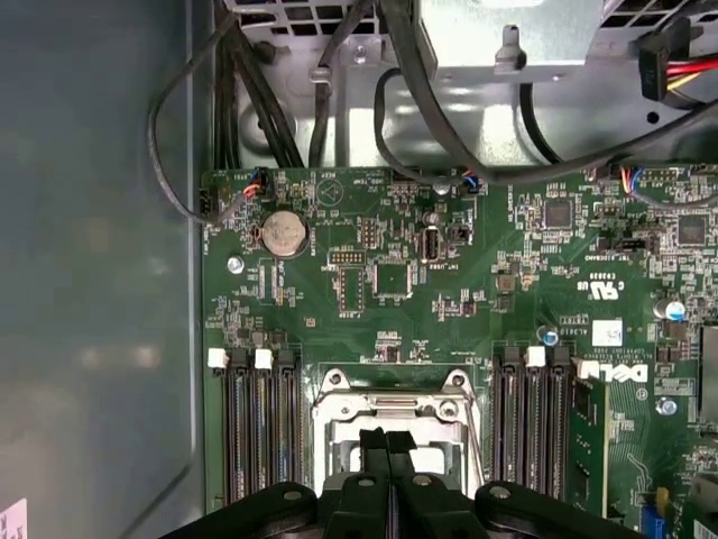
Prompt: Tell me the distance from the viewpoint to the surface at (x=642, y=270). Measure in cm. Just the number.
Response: 20

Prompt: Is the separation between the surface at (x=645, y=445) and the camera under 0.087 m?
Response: no

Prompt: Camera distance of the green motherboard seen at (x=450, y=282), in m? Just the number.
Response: 0.20

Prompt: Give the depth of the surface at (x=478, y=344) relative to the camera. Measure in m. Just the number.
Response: 0.20

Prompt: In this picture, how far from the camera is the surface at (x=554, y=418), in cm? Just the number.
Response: 20

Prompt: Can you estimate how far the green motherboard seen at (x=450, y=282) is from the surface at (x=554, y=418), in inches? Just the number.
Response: 3

